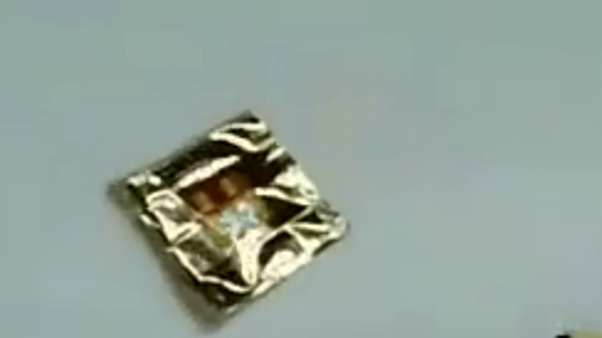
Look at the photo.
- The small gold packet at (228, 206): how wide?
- Approx. 6 cm.
